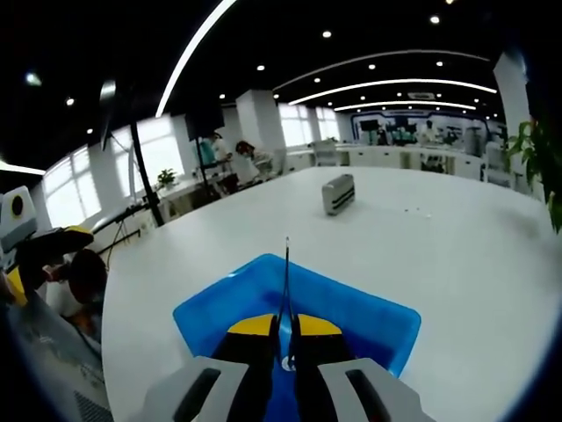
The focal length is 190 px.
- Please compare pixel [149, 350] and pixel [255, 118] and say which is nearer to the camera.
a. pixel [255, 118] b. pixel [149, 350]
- b
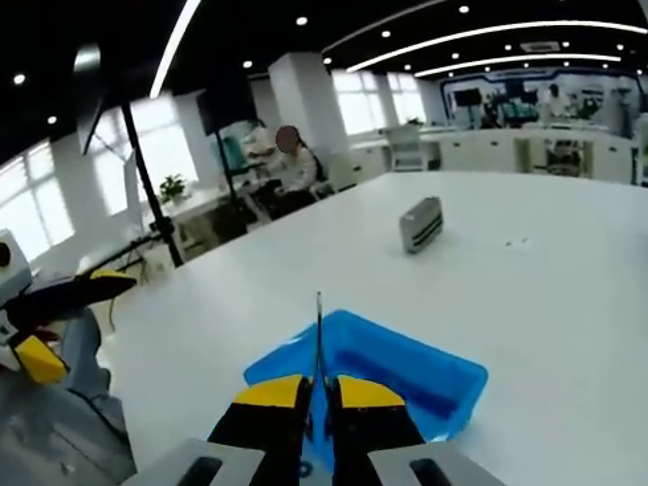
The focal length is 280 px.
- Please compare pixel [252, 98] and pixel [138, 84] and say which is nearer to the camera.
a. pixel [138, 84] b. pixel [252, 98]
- b
